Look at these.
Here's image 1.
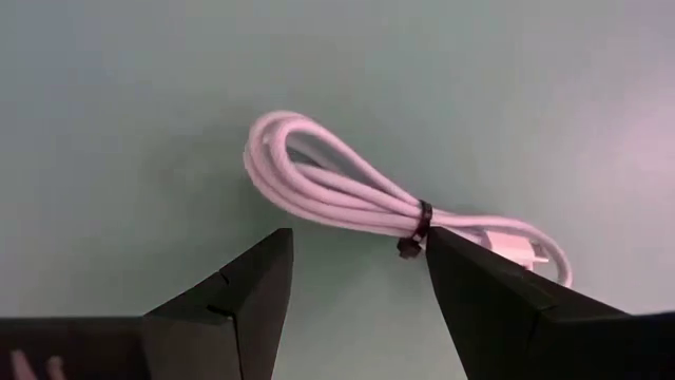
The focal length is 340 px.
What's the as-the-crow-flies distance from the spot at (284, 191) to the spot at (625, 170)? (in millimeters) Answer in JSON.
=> {"value_mm": 140}
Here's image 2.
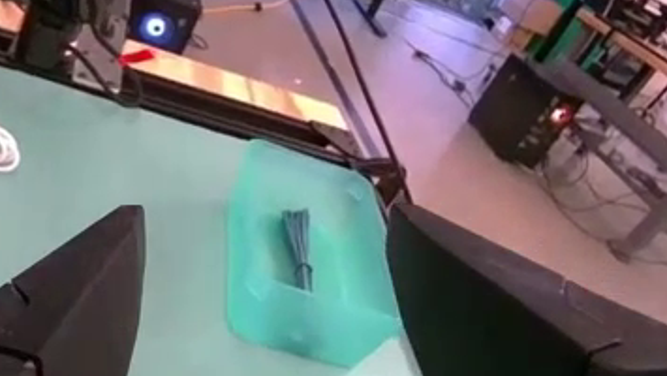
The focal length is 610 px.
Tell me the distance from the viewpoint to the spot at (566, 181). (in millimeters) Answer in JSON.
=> {"value_mm": 3624}
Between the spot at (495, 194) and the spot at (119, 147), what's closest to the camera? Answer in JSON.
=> {"value": "spot at (119, 147)"}
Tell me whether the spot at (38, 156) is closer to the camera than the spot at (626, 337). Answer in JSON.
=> {"value": false}
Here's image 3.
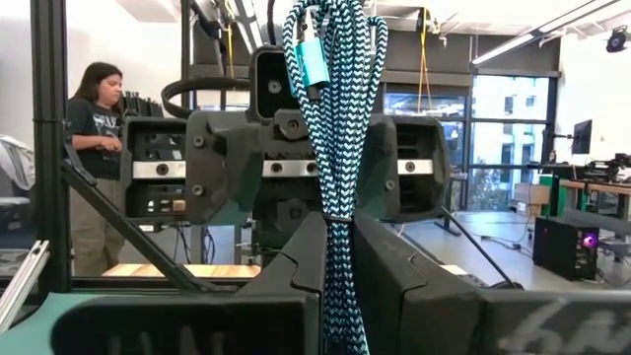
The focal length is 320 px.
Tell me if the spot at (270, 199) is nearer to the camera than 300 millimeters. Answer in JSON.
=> {"value": true}
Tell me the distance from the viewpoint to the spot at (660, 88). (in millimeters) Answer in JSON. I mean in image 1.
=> {"value_mm": 145}
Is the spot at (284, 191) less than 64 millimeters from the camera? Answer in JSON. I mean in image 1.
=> {"value": false}
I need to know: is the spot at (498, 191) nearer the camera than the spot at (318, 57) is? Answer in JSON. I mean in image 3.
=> {"value": false}
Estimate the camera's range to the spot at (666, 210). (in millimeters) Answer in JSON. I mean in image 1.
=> {"value_mm": 143}
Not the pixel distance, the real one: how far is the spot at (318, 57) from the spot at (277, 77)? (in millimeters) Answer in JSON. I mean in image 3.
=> {"value_mm": 92}
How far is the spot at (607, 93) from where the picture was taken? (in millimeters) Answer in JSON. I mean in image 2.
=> {"value_mm": 3546}
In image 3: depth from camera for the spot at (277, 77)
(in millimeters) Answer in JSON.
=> {"value_mm": 192}
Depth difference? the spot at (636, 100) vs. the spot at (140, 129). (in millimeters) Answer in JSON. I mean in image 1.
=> {"value_mm": 39}
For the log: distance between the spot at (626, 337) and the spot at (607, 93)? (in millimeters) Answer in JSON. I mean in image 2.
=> {"value_mm": 3796}
